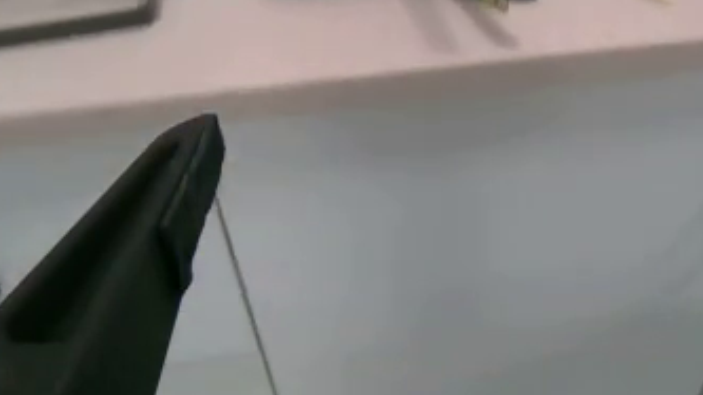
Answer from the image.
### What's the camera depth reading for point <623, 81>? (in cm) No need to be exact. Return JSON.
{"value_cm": 36}

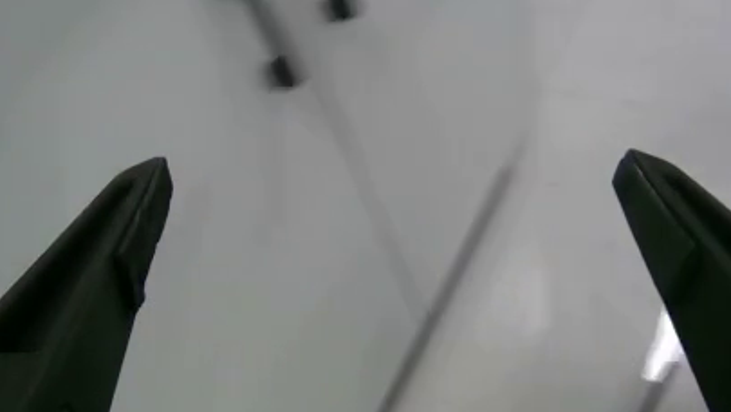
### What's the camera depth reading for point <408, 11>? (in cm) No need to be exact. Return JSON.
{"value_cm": 56}

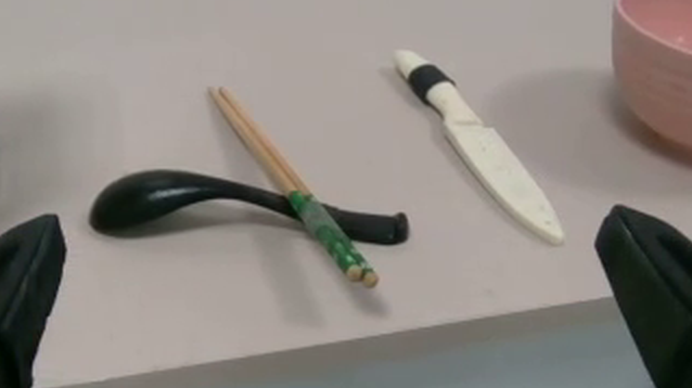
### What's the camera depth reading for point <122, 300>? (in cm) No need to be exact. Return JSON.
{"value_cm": 32}

